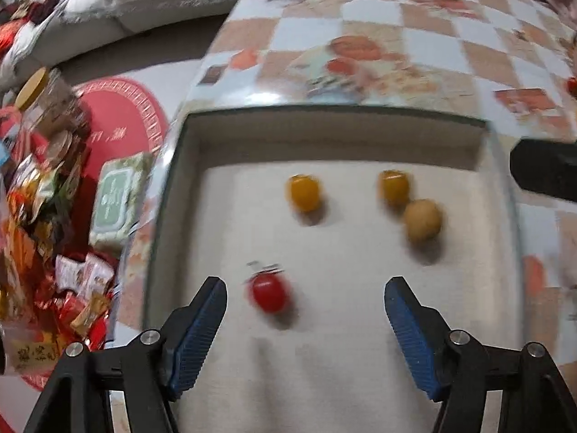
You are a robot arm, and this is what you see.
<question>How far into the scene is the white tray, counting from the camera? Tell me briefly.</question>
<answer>Along the camera's viewing axis, the white tray is 13.2 centimeters out.</answer>
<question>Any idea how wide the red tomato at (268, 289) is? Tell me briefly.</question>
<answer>The true width of the red tomato at (268, 289) is 1.8 centimeters.</answer>
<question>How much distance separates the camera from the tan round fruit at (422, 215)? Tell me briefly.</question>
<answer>The tan round fruit at (422, 215) lies at roughly 14.5 centimeters from the camera.</answer>
